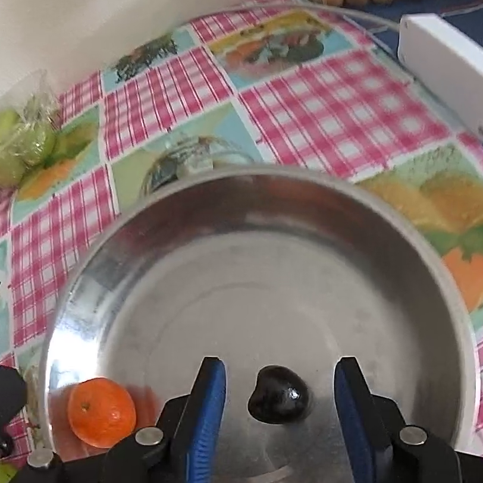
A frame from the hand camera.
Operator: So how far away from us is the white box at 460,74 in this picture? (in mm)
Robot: 202 mm.
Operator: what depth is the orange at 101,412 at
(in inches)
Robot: 6.6 in.
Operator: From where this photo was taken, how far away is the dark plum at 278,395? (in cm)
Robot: 16.3 cm.
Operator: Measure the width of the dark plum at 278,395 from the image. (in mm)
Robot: 28 mm.
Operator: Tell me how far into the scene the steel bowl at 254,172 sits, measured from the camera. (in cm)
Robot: 20.3 cm.
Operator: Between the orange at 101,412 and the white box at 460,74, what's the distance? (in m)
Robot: 0.307 m.
